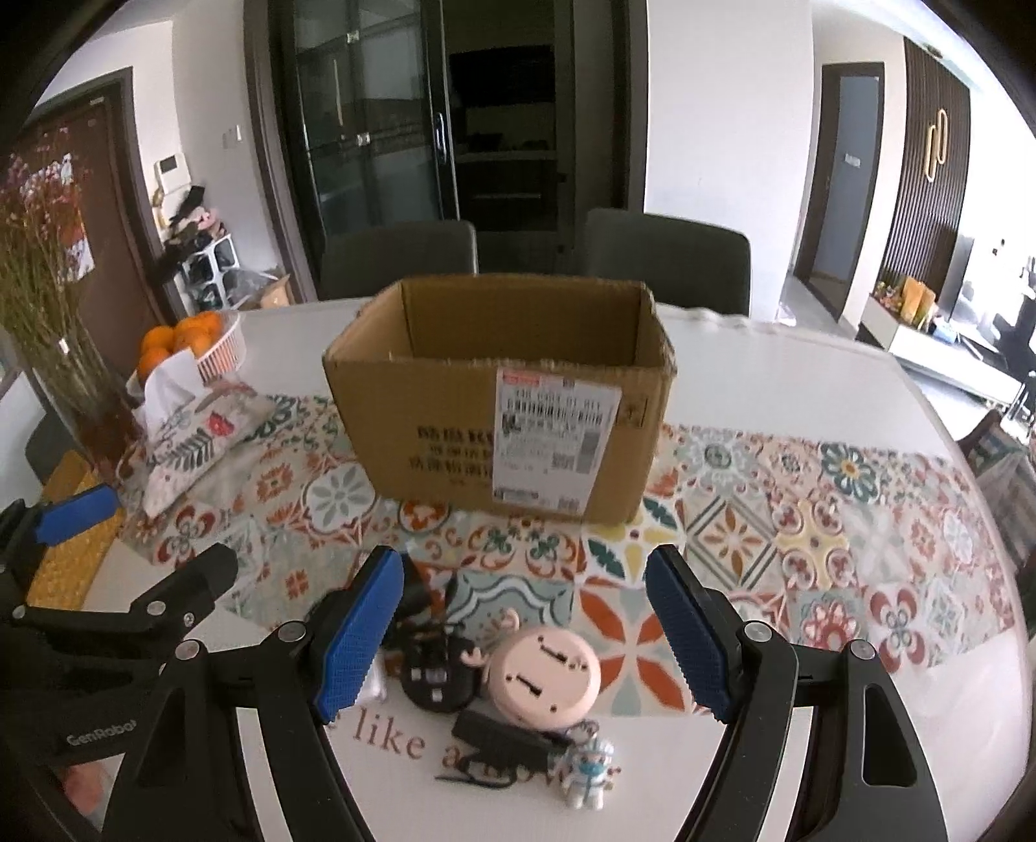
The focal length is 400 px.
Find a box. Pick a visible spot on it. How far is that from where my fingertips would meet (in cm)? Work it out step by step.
Where the fingertips would meet: pixel (527, 556), depth ≈ 12.9 cm
Box: pixel (415, 415), depth ≈ 26.8 cm
Forward = object depth − fingertip depth = 26.8 − 12.9 = 13.9 cm
Right of the fingertips ≈ -7.6 cm
Down from the fingertips ≈ -5.8 cm
Total distance = √(forward² + right² + down²) = √(13.9² + (-7.6)² + (-5.8)²) = 16.9 cm
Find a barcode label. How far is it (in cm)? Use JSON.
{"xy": [551, 441], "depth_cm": 26.6}
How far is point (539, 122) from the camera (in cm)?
198.3
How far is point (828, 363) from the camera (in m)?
0.503
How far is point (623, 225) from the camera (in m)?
0.706
